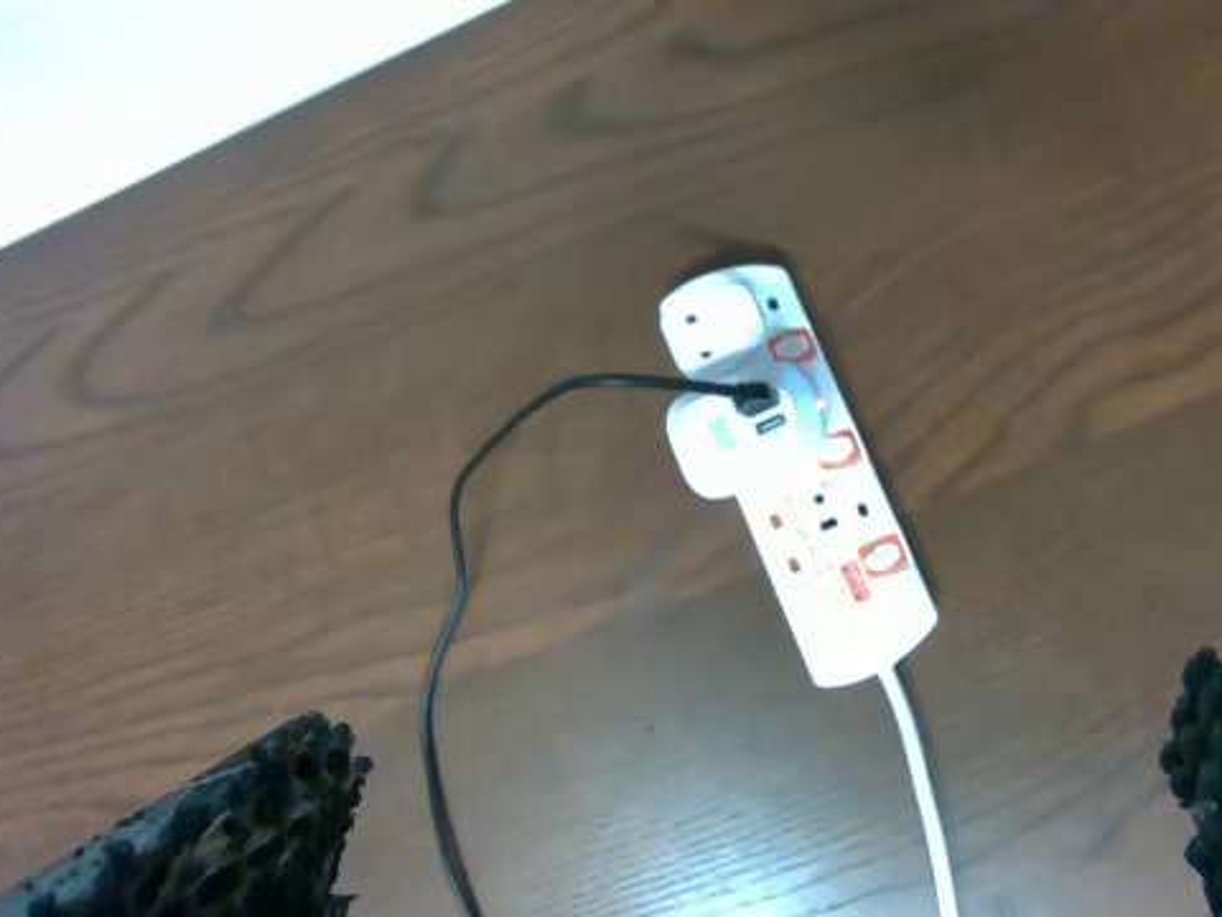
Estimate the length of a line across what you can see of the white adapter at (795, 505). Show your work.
Physical span ≈ 20.8 cm
Opposite edges: (694, 278), (871, 676)
Span in pixels = sqrt((871 - 694)^2 + (676 - 278)^2) = 436 px
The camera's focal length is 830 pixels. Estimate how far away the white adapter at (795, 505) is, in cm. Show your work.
Distance from the camera = focal length * physical span / span in pixels = 830 * 20.8 / 436 = 39.6 cm
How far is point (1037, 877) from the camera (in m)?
0.384
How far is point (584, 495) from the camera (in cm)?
43.6
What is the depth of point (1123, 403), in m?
0.401
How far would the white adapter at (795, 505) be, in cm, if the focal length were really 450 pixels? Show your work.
Distance from the camera = focal length * physical span / span in pixels = 450 * 20.8 / 436 = 21.5 cm
